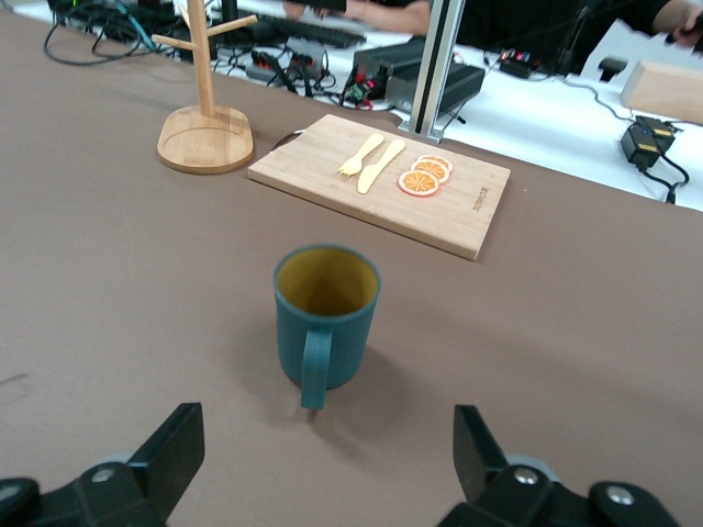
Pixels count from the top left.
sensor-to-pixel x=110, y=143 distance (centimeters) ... 63
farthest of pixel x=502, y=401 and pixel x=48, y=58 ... pixel x=48, y=58
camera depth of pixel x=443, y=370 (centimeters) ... 39
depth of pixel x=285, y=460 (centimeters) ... 31
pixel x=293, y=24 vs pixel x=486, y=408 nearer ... pixel x=486, y=408
